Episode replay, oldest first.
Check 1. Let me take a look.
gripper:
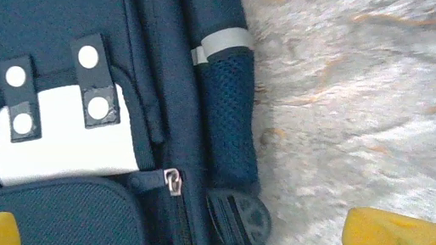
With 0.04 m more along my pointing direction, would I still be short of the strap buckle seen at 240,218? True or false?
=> True
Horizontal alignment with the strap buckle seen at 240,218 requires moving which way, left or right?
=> I'd say right.
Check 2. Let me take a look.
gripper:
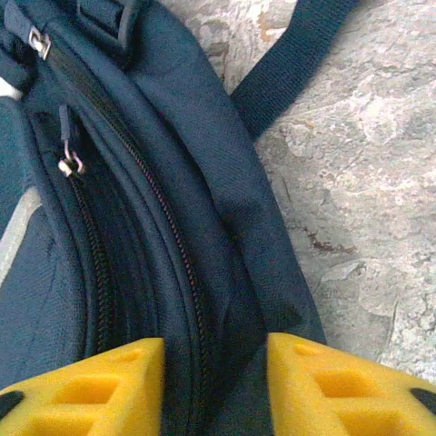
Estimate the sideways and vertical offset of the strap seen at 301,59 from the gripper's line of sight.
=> Adjust 0.034 m right and 0.069 m up.
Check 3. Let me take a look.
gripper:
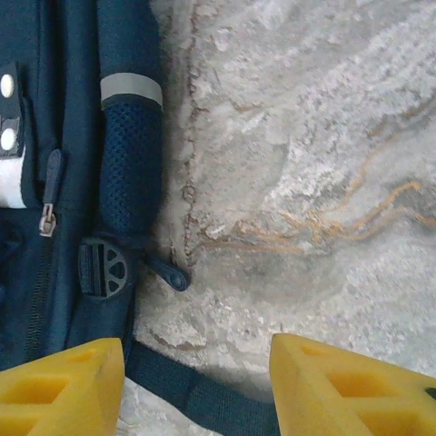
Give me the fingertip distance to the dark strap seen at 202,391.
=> The dark strap seen at 202,391 is 0.111 m away.
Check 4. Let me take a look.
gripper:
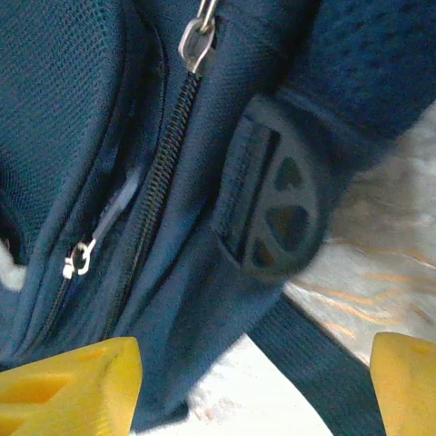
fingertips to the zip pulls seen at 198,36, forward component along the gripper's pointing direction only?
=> 0.023 m from the fingertips.
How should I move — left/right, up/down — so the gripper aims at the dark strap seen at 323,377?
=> You'd go 0.024 m right and 0.030 m down.
